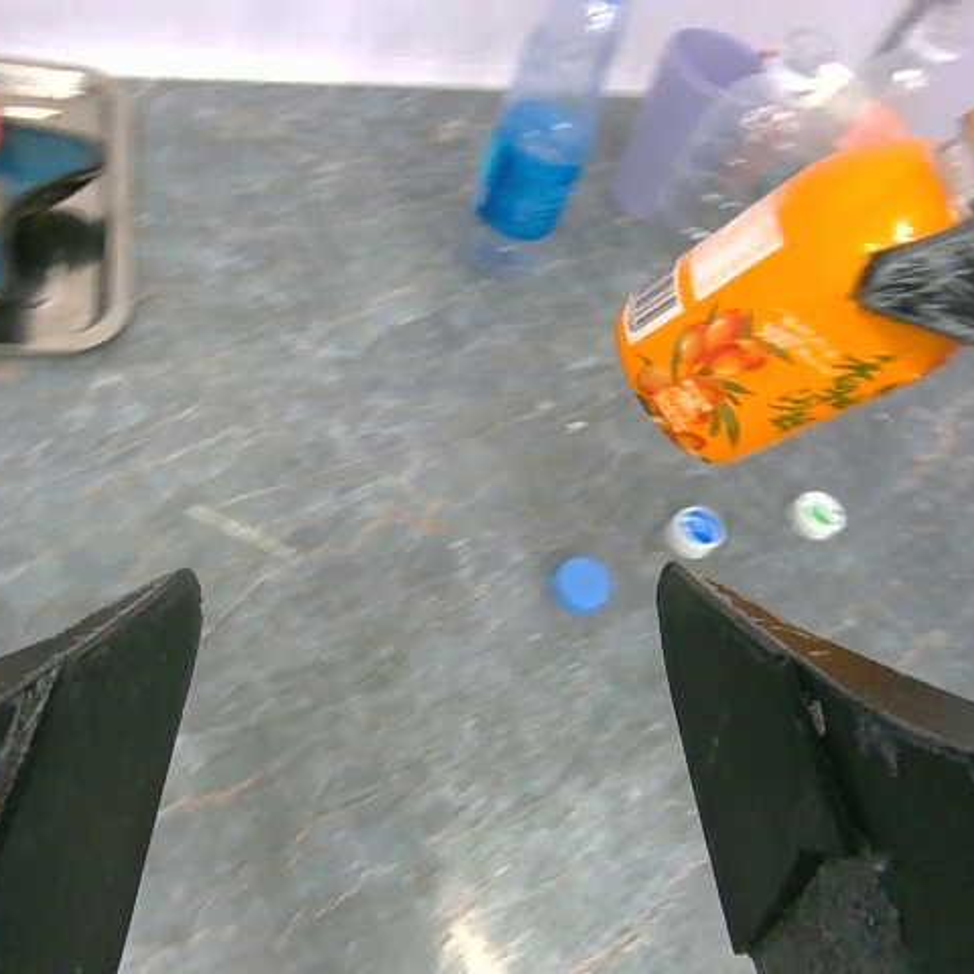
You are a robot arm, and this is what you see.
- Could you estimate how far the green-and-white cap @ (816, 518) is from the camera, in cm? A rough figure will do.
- ~53 centimetres
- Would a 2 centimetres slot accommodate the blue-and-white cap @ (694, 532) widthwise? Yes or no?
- No
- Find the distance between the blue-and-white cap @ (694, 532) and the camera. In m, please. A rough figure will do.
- ~0.50 metres
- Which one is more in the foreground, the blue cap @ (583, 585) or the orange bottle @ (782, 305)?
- The orange bottle
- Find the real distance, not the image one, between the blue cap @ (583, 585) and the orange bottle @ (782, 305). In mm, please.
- ~278 millimetres
